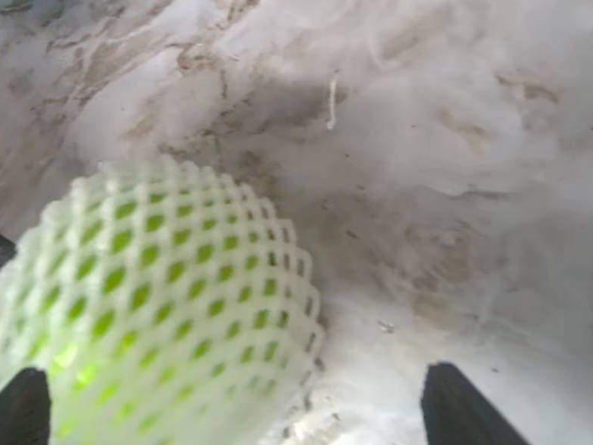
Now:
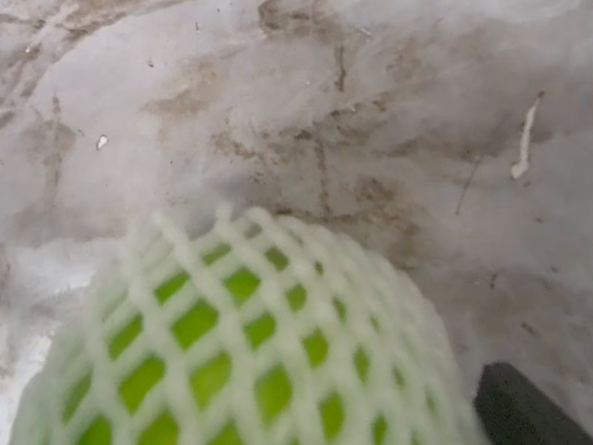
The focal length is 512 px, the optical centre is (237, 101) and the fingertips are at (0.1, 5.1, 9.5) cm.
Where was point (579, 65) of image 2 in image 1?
[356, 45]
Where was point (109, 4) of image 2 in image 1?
[99, 78]
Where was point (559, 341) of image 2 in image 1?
[371, 239]
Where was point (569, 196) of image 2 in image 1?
[363, 134]
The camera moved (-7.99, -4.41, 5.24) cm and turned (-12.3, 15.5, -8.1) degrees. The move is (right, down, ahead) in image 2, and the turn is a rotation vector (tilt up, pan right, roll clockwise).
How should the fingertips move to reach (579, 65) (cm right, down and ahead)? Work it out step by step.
In image 1: (356, 45)
Lens distortion: small
Corrected for the turn = (356, 45) rotated by (12.3, -15.5, 8.1) degrees = (232, -60)
Parallax in x = 232 - 579 = -347 px
Pixels from centre = 232 - 237 = -5 px
Depth = (focal length × move right - pixels from centre × move ahead) / parallax = (512 × (-7.99) - (-5) × 5.24) / (-347) = (-4090.88 - (-26.2)) / (-347) = -4064.68 / (-347) = 11.7 cm
Right of the camera = (x - centre x) × depth / focal length = (579 - 237) × 11.7 / 512 = 7.8 cm
Down from the camera = (y - centre y) × depth / focal length = (65 - 101) × 11.7 / 512 = -0.8 cm
From the fingertips = (right, down, depth) - fingertips = (7.8, -0.8, 11.7) - (0.1, 5.1, 9.5) = (7.7, -5.9, 2.2) cm
Between the fingers? no
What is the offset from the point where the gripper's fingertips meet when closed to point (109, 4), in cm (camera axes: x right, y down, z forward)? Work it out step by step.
In image 1: (99, 78)
Lens distortion: small
Corrected for the turn = (99, 78) rotated by (12.3, -15.5, 8.1) degrees = (-61, -79)
Parallax in x = -61 - 109 = -170 px
Pixels from centre = -61 - 237 = -298 px
Depth = (focal length × move right - pixels from centre × move ahead) / parallax = (512 × (-7.99) - (-298) × 5.24) / (-170) = (-4090.88 - (-1561.52)) / (-170) = -2529.36 / (-170) = 14.9 cm
Right of the camera ≈ -3.7 cm
Down from the camera ≈ -2.6 cm
From the fingertips = (right, down, depth) - fingertips = (-3.7, -2.6, 14.9) - (0.1, 5.1, 9.5) = (-3.8, -7.7, 5.4) cm
Between the fingers? no
